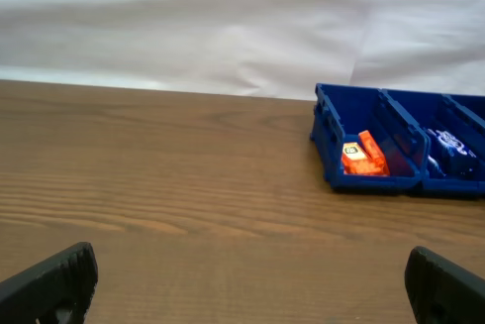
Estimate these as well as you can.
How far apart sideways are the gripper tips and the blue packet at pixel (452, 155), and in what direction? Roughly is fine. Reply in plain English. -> That's 0.24m to the right.
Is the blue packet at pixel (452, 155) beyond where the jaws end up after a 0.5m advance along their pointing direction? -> nope
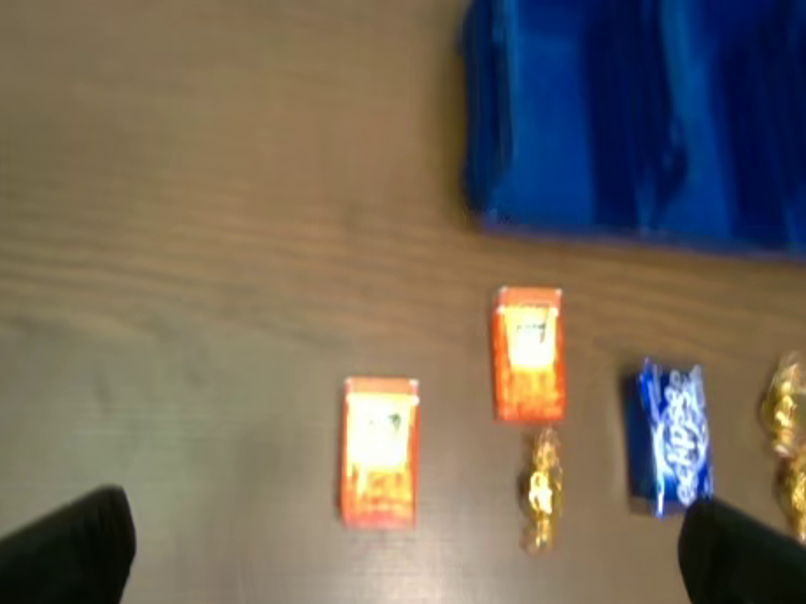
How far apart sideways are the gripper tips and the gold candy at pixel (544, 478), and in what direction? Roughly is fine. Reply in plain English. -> That's 0.07m to the right.
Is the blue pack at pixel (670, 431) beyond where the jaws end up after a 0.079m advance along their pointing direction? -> yep
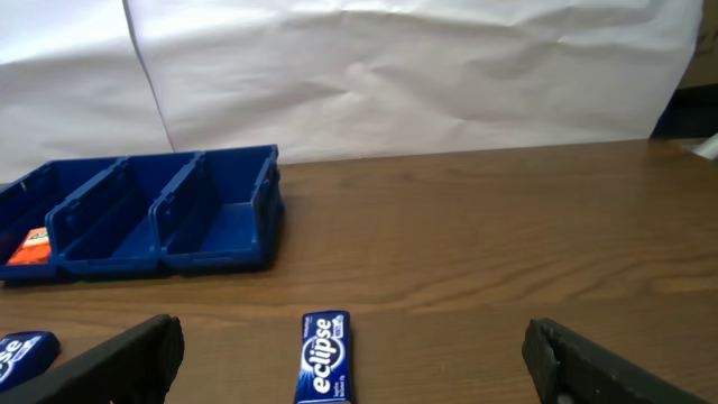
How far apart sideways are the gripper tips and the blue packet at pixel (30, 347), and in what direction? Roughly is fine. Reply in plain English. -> That's 0.26m to the left.
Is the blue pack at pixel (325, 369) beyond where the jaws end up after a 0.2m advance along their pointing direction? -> nope
